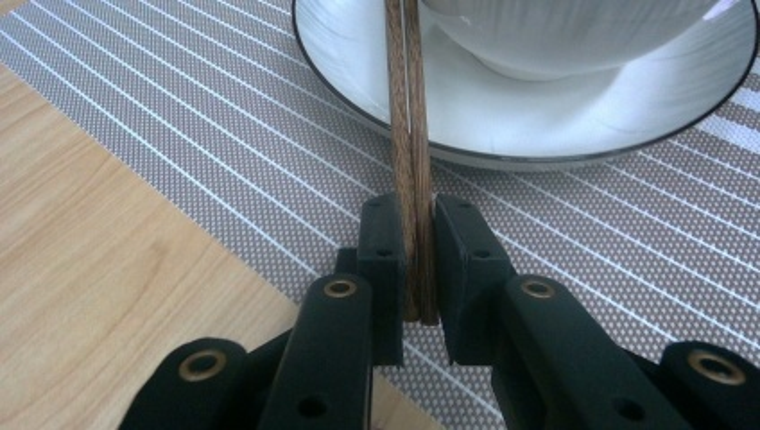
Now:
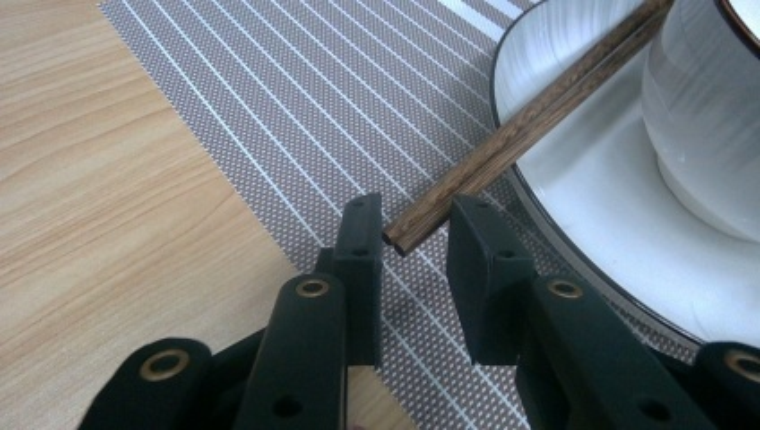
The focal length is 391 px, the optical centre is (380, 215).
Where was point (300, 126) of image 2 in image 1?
[163, 90]
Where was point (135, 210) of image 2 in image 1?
[27, 189]
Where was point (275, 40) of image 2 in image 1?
[135, 27]
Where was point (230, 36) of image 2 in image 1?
[95, 33]
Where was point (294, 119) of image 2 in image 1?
[158, 86]
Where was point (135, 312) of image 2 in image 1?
[36, 264]
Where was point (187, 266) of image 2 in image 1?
[76, 219]
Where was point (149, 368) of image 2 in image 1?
on the gripper
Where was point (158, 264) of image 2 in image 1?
[52, 224]
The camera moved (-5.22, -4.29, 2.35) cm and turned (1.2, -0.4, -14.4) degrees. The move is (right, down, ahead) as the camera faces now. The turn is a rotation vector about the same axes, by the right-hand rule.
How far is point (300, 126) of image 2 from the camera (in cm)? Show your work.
Match in image 1: (163, 90)
Lens distortion: small
Without the rotation = (163, 90) rotated by (-1.2, 0.4, 14.4) degrees = (205, 50)
Shift in x = 205 − 300 = -95 px
Pixels from centre = 205 − 380 = -175 px
Depth = (focal length × move right − pixels from centre × move ahead) / shift = (391 × (-5.22) − (-175) × 2.35) / (-95) = (-2041.02 − (-411.25)) / (-95) = -1629.77 / (-95) = 17.2 cm
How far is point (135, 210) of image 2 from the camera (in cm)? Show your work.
Match in image 1: (27, 189)
Lens distortion: small
Without the rotation = (27, 189) rotated by (-1.2, 0.4, 14.4) degrees = (49, 112)
Shift in y = 112 − 210 = -98 px
Pixels from centre = 112 − 215 = -103 px
Depth = (focal length × move down − pixels from centre × move ahead) / shift = (391 × (-4.29) − (-103) × 2.35) / (-98) = (-1677.39 − (-242.05)) / (-98) = -1435.34 / (-98) = 14.6 cm
